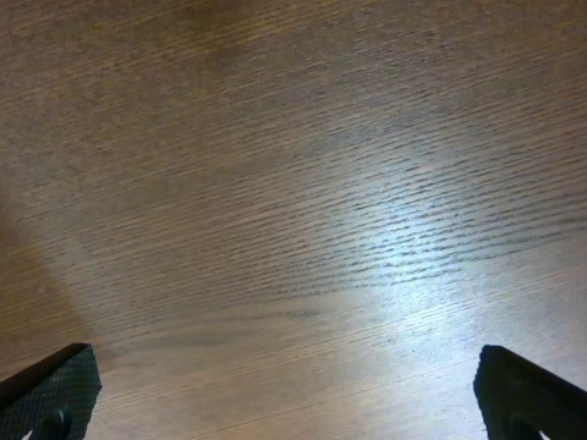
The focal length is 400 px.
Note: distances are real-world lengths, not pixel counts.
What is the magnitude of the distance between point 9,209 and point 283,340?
0.14 m

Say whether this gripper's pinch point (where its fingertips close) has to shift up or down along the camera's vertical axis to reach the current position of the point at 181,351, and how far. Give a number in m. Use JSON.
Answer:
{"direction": "down", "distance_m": 0.034}

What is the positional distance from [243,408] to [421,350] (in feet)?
0.36

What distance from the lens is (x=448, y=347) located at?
23.7 cm

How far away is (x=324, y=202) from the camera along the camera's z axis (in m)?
0.17

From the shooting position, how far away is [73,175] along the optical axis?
151 millimetres

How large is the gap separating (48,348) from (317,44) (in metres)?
0.19

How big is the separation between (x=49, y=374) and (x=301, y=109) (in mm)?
117

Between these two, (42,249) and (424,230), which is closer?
(42,249)

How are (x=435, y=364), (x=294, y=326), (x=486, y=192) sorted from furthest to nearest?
(x=435, y=364)
(x=294, y=326)
(x=486, y=192)

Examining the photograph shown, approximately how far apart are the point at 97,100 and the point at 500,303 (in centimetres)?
22.4

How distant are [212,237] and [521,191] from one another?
0.476 ft

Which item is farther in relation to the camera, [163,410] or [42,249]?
[163,410]

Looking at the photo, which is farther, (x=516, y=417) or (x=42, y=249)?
(x=42, y=249)

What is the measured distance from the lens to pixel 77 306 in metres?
0.18

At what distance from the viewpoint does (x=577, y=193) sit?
19.4 centimetres

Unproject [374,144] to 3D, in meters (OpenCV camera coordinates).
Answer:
(0.033, -0.031, 0.165)

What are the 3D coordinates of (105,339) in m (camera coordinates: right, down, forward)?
(-0.094, 0.059, 0.195)

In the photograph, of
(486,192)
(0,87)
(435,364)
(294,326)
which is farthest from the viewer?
(435,364)

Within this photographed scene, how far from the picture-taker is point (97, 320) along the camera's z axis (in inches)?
7.41

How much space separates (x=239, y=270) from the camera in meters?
0.19

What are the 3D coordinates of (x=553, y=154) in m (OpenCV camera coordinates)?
(0.117, -0.030, 0.181)

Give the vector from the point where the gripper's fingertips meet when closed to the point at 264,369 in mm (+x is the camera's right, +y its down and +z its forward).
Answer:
(-13, 50, 128)

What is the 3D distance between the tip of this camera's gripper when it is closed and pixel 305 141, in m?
0.09

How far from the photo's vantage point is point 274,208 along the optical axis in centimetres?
17.2

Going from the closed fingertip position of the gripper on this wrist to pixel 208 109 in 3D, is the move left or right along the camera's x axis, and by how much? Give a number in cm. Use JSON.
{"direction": "left", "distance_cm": 2.9}

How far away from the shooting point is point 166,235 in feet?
0.56
